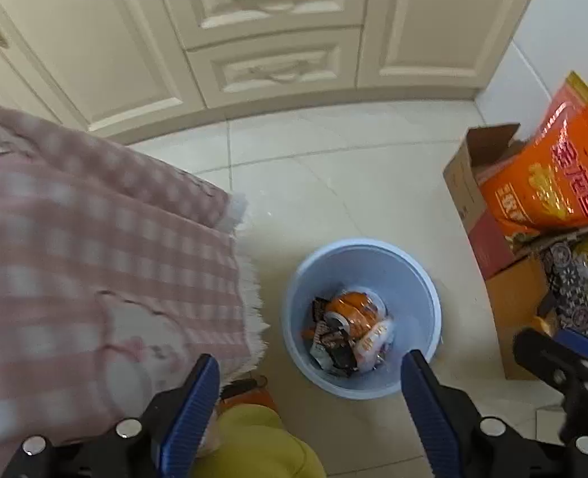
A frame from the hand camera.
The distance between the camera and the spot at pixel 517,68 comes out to 698 millimetres.
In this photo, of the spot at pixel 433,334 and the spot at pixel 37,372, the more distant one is the spot at pixel 433,334.
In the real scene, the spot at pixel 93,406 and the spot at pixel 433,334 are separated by 491 millimetres, point to point.
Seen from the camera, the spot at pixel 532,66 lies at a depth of 636 millimetres.
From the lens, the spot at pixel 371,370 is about 659 millimetres away.
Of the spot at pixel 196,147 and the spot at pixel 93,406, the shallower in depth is the spot at pixel 93,406.
